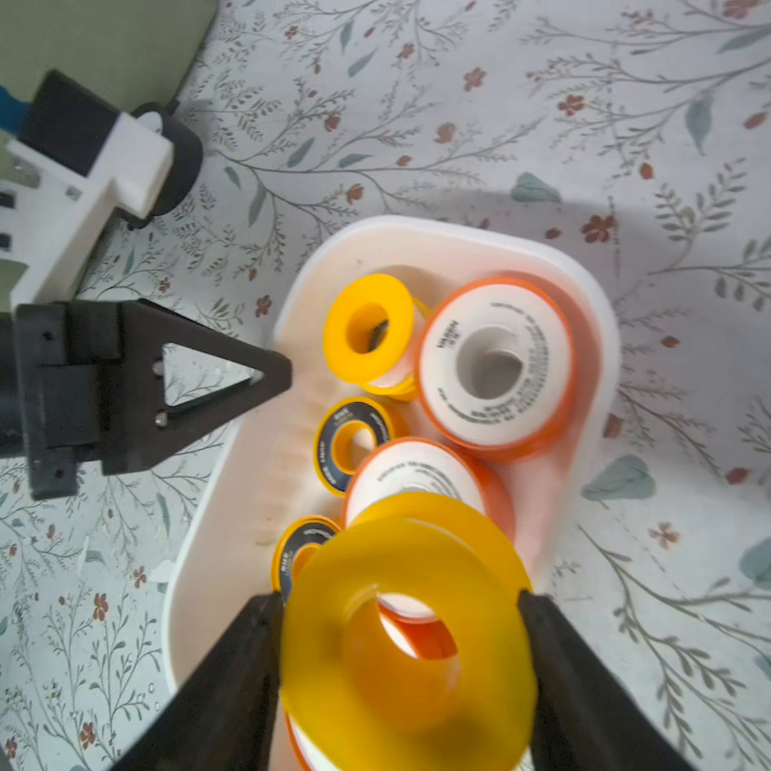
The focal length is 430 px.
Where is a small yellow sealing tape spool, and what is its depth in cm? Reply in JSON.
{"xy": [359, 413], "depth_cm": 23.8}
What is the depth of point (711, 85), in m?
0.229
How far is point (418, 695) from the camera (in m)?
0.098
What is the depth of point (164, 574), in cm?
31.4
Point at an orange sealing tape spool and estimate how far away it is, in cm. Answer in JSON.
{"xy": [496, 362], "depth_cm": 20.2}
